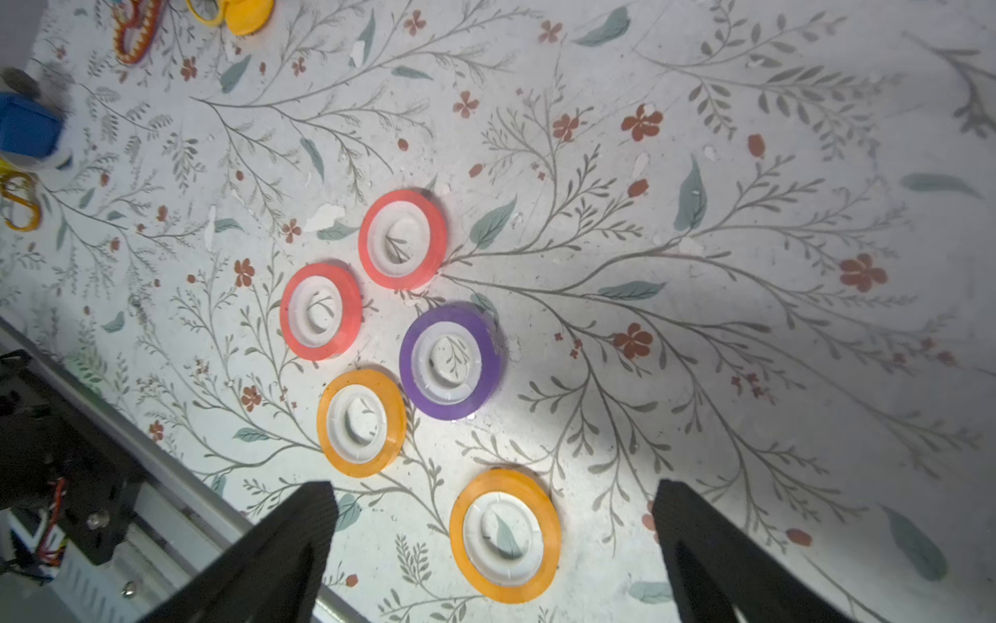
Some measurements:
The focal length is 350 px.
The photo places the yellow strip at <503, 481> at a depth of 17.2 cm.
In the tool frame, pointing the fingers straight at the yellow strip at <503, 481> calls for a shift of 0.4 cm to the right and 6.2 cm down.
